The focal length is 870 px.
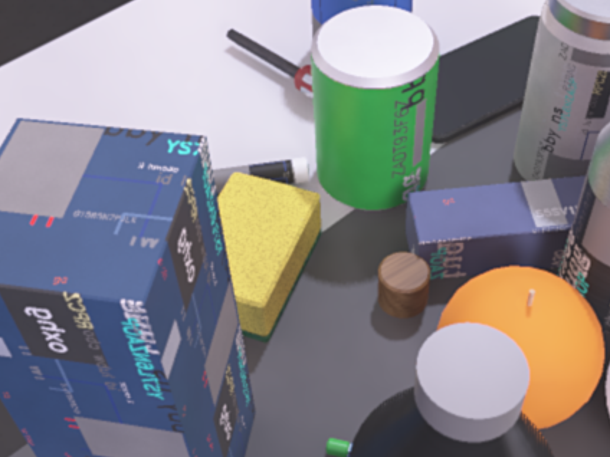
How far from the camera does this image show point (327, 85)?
49.7 cm

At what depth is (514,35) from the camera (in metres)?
0.66

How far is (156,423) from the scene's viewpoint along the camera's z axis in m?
0.33

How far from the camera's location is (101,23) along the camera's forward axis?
0.71 meters

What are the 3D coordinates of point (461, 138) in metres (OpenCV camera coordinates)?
(0.107, -0.062, 0.604)

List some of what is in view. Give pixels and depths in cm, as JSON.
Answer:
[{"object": "can", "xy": [373, 105], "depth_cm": 49.2}, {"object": "cylinder", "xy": [403, 285], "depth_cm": 49.1}, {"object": "box", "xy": [108, 322], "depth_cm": 28.0}]

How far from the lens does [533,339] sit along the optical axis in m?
0.41

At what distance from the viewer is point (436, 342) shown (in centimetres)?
24.4

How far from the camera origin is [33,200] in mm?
299

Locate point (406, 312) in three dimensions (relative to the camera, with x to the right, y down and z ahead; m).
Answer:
(0.058, 0.048, 0.504)

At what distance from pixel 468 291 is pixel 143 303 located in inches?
8.55

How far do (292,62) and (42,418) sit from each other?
0.39 meters

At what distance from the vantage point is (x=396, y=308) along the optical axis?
1.647 ft
